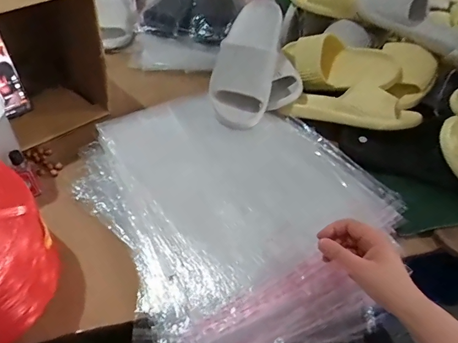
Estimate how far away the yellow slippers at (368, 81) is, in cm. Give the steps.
Edges: (284, 53), (438, 72)
Actual size ≈ 30.1 cm
Size in the image = √((438 - 284)² + (72 - 53)²) = 155 px
Focal length ≈ 380 px
Depth = focal length · actual size / size in the image = 380 · 30.1 / 155 = 73.8 cm
